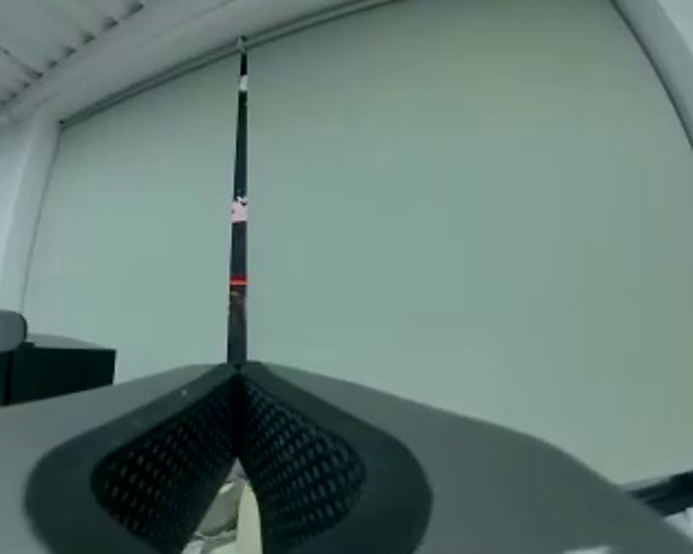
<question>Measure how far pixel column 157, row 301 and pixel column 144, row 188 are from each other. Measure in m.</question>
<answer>approximately 0.60m</answer>
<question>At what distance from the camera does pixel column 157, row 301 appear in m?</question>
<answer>approximately 1.34m</answer>
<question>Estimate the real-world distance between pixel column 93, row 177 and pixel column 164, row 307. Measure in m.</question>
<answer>approximately 1.05m</answer>
